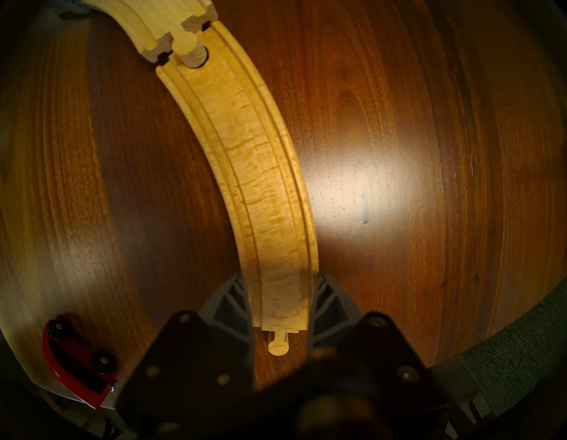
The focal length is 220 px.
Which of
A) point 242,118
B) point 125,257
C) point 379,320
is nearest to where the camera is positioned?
point 379,320

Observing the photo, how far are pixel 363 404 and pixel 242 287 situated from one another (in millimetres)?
69

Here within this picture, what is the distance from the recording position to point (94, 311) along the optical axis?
124 millimetres

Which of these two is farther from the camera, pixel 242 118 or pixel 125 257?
pixel 125 257

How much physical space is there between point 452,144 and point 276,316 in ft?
0.463

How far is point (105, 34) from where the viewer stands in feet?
0.310

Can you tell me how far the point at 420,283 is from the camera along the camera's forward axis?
12.6 cm

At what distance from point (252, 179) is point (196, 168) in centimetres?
3.3

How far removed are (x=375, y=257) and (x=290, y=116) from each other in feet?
0.300

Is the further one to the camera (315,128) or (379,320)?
(315,128)

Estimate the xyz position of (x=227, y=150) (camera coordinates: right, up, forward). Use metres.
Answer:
(-0.024, 0.031, 0.099)

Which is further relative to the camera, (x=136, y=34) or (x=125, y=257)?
(x=125, y=257)

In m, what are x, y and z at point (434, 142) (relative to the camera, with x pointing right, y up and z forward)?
(0.088, 0.043, 0.112)

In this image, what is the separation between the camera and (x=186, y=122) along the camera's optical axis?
107 mm

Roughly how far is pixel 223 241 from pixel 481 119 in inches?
6.91

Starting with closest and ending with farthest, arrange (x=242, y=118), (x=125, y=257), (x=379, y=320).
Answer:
(x=379, y=320)
(x=242, y=118)
(x=125, y=257)

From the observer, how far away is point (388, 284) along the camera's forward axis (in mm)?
125

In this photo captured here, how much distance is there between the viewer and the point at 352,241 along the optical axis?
12.0 cm

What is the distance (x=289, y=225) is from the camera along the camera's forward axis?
106 millimetres

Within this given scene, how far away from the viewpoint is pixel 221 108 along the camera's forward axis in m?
0.095

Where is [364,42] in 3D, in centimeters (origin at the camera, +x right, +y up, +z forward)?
(4.6, 9.5, 10.1)

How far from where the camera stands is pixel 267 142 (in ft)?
0.324

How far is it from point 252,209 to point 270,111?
4.6 cm
